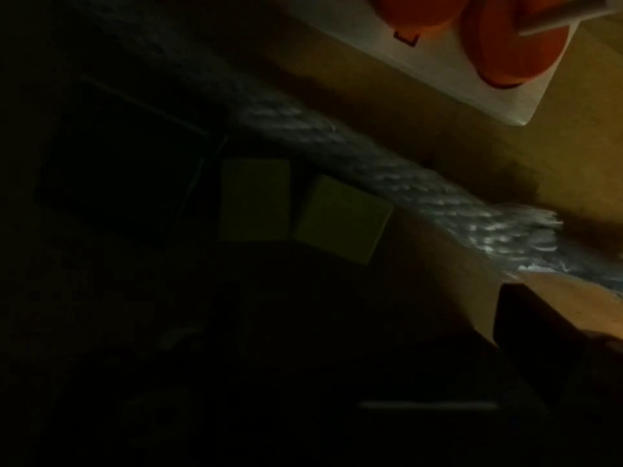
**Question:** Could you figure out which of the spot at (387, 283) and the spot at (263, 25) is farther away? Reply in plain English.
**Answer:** My answer is the spot at (387, 283).

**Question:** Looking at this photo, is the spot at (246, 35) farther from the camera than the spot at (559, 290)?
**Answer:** No.

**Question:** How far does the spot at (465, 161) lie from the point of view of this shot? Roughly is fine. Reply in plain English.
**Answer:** That's 207 mm.

